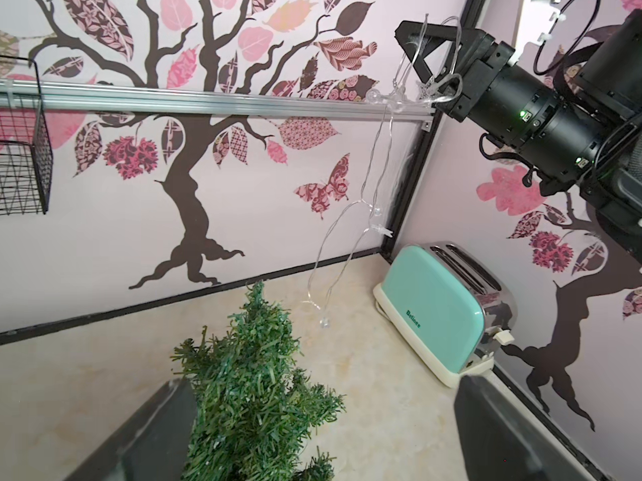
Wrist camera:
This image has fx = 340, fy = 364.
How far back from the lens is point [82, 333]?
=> 65.1 cm
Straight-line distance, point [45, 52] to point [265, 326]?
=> 48.3 cm
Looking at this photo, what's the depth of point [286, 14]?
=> 58.2 cm
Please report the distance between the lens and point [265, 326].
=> 25.9 cm
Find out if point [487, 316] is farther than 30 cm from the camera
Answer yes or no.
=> Yes
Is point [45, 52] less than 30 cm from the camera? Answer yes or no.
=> No
